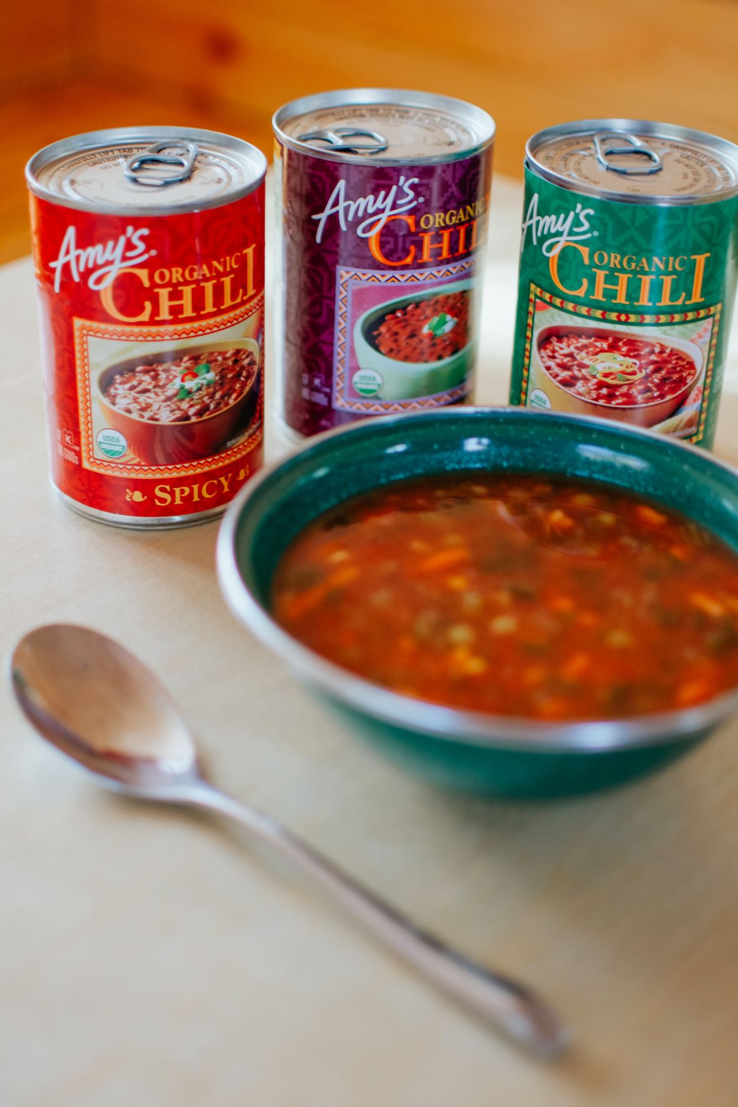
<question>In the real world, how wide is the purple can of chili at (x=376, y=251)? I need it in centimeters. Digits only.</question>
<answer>6.0</answer>
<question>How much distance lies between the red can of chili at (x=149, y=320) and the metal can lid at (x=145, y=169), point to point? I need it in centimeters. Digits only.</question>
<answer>5.3</answer>
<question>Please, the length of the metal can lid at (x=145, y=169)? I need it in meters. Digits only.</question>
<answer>0.069</answer>
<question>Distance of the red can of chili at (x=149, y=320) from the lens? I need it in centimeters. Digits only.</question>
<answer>52.5</answer>
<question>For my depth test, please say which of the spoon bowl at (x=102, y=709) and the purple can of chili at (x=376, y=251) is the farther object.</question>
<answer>purple can of chili</answer>
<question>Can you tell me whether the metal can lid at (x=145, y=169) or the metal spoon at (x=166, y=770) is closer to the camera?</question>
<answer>metal spoon</answer>
